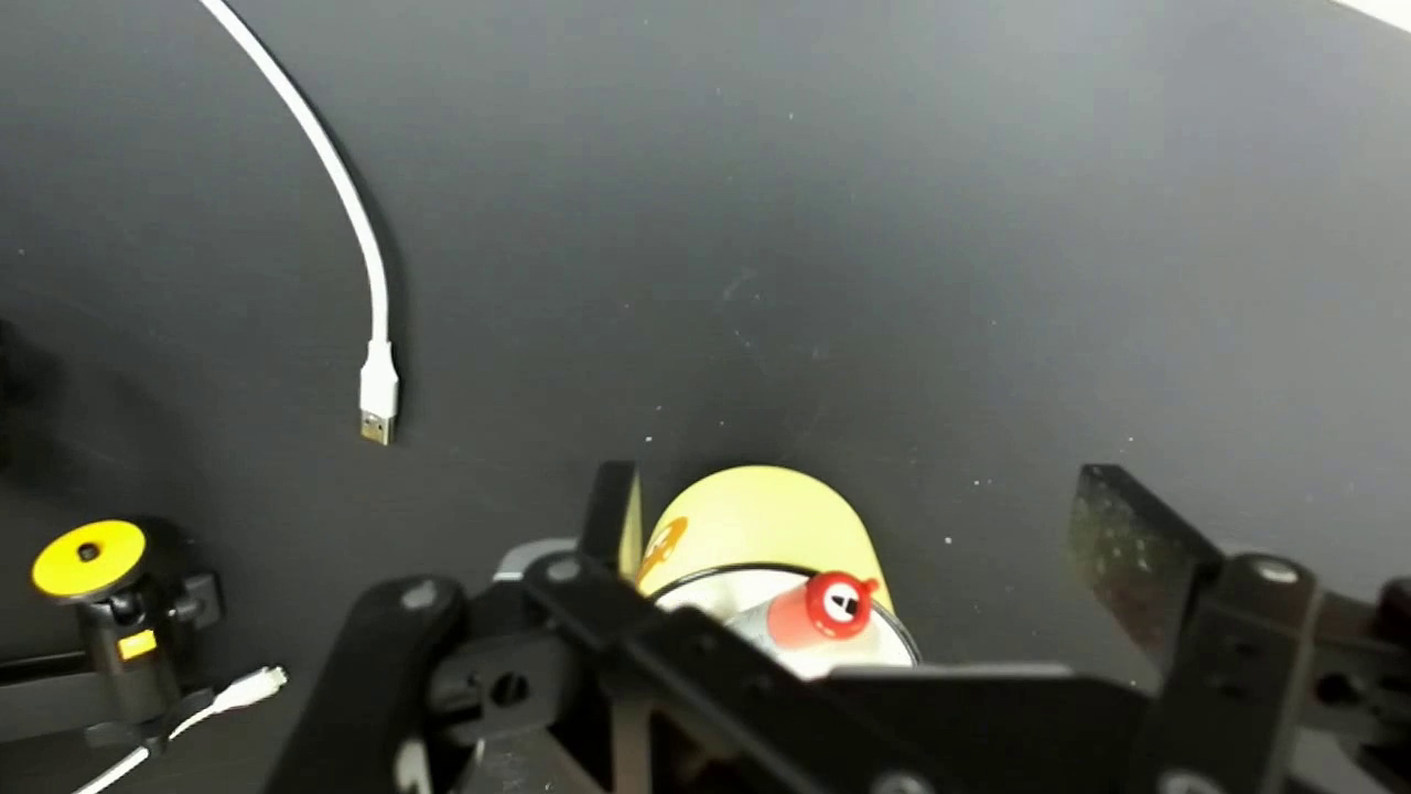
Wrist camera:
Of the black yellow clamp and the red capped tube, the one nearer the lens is the red capped tube.
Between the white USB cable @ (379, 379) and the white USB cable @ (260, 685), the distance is 0.158 m.
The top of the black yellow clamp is 0.049 m above the tabletop.
